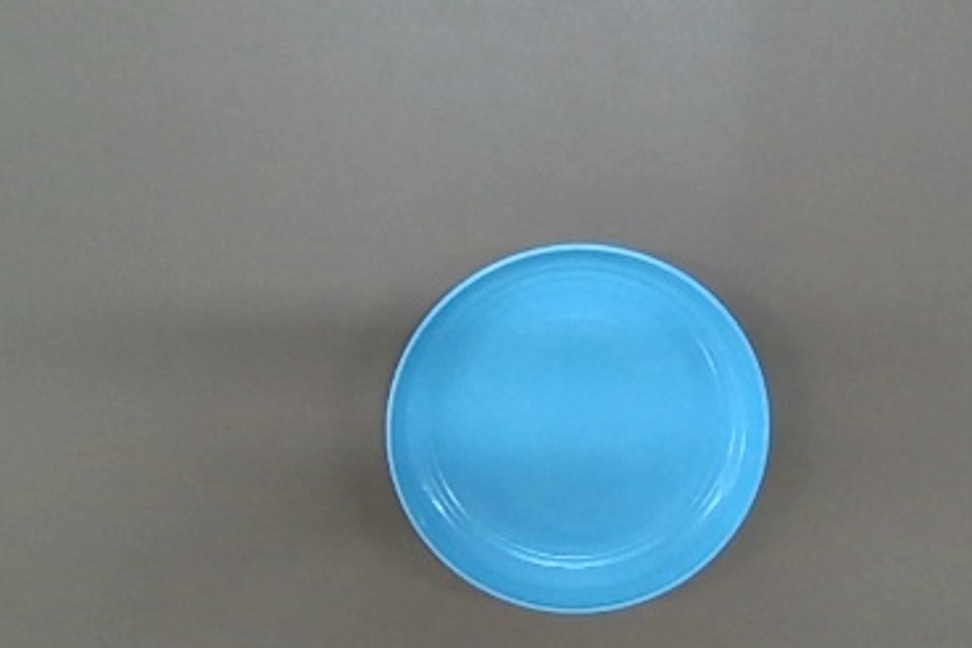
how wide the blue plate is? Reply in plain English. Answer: 19.5 cm wide.
